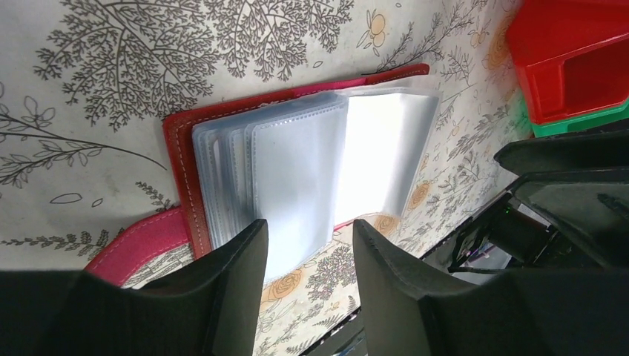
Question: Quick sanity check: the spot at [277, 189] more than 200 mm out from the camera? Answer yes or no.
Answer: no

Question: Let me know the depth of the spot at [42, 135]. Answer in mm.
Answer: 97 mm

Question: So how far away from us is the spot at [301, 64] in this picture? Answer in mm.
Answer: 144 mm

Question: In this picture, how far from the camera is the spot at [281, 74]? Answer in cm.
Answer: 14.0 cm

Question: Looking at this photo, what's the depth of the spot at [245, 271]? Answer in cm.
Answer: 9.5 cm

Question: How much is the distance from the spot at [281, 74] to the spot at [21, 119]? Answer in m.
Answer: 0.090 m

